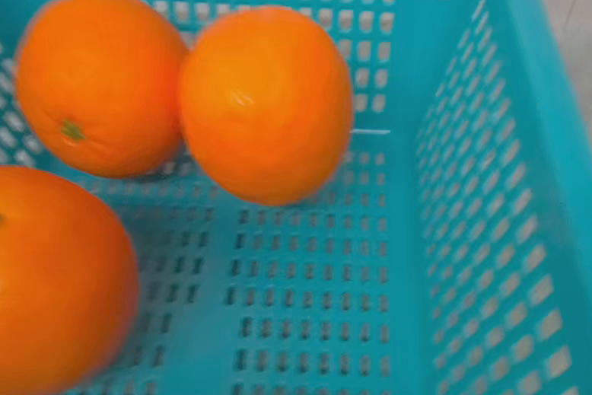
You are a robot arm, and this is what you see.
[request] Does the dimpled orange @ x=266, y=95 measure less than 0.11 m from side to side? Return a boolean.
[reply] true
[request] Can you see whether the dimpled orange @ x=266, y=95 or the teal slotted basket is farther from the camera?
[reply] the teal slotted basket
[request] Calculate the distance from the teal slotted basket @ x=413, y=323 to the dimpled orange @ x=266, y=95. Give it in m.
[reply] 0.111 m
